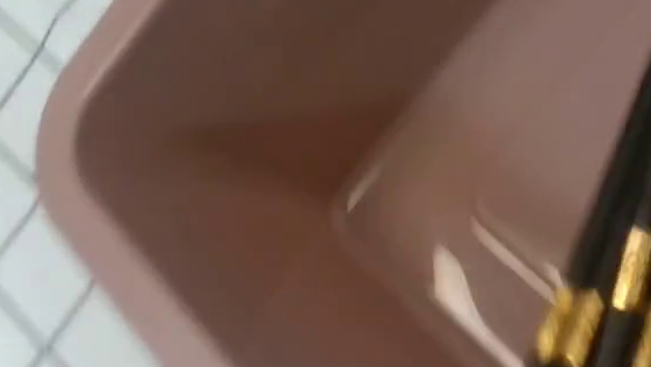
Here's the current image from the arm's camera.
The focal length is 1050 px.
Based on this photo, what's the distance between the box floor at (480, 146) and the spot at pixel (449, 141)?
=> 0.4 inches
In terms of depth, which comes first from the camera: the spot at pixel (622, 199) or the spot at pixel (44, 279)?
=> The spot at pixel (622, 199)
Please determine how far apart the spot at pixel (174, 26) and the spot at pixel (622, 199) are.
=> 4.6 inches
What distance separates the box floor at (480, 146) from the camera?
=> 11.2 inches
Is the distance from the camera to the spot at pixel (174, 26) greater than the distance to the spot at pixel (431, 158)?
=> No
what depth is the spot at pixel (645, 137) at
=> 10.2 inches
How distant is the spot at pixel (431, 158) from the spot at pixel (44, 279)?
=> 5.7 inches
